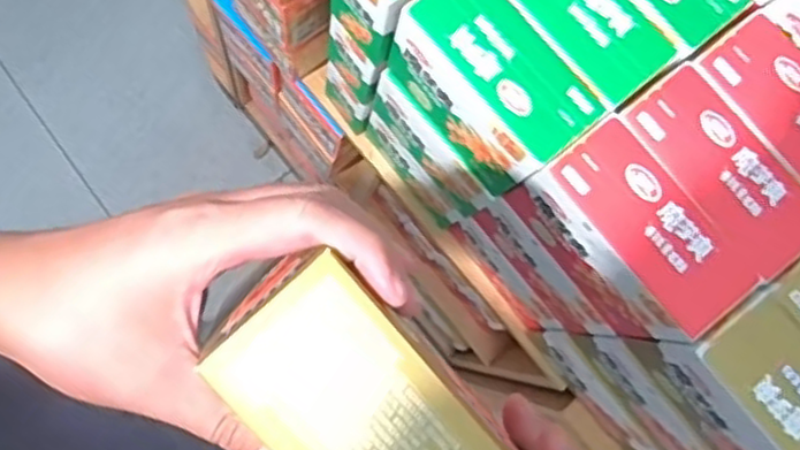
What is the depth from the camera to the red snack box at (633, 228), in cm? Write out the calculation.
Edges: (558, 156), (713, 328)
Actual size across the line of sight ≈ 15.9 cm
Size in pixels = √((713 − 558)² + (328 − 156)²) = 232 px
Focal length ≈ 790 px
Distance from the camera = focal length × actual size / size in pixels = 790 × 15.9 / 232 = 54.1 cm
